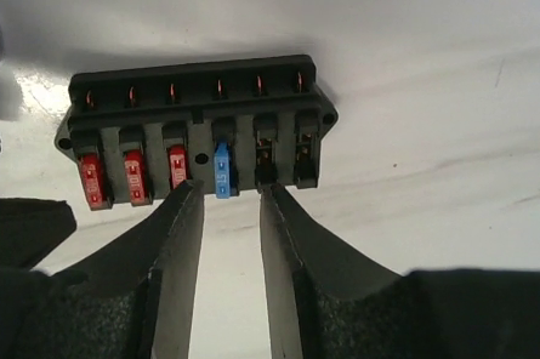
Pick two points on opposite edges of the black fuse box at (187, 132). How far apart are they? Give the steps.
True size: about 10.9 cm
Edge pixels: (56, 144), (337, 119)
Size in the image = sqrt((337 - 56)^2 + (144 - 119)^2) = 282 px
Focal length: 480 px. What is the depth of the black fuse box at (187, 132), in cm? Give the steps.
Distance = focal length * true size / size in the image = 480 * 10.9 / 282 = 18.6 cm
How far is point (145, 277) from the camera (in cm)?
7.4
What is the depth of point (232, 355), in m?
0.293
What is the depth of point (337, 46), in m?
0.189
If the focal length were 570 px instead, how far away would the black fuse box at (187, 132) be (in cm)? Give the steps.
Distance = focal length * true size / size in the image = 570 * 10.9 / 282 = 22.0 cm
